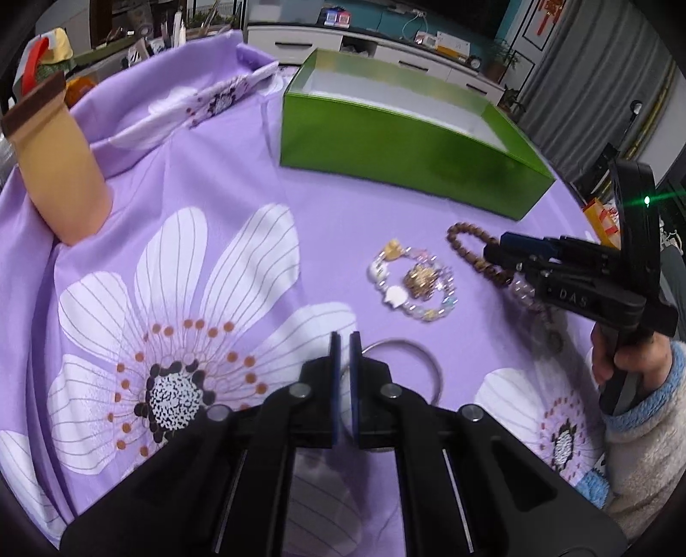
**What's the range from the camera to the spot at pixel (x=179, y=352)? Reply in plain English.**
From the lens, the spot at pixel (x=179, y=352) is about 12.4 centimeters away.

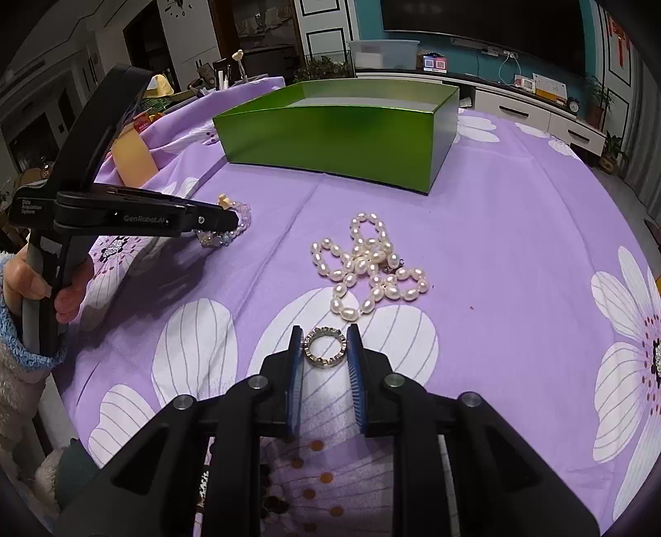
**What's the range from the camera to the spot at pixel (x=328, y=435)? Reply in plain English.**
From the lens, the spot at pixel (x=328, y=435) is about 9.9 centimeters away.

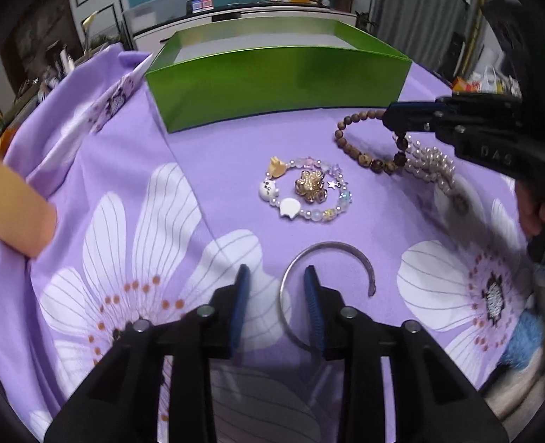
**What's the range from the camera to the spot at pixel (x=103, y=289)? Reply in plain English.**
From the lens, the spot at pixel (x=103, y=289) is about 11.9 centimeters away.

